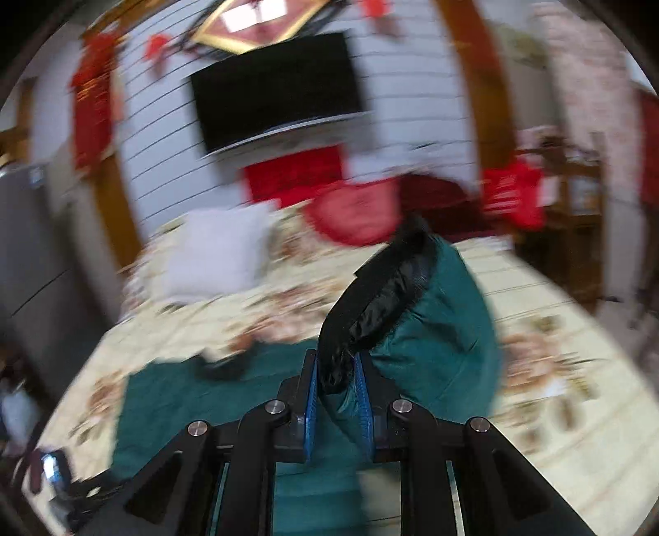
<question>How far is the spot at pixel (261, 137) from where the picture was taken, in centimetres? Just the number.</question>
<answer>88</answer>
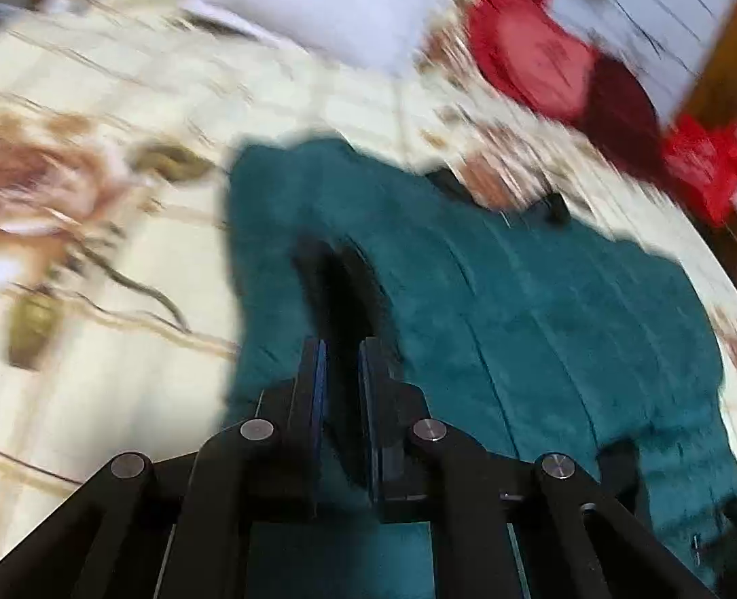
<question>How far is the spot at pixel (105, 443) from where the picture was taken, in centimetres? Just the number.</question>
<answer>16</answer>
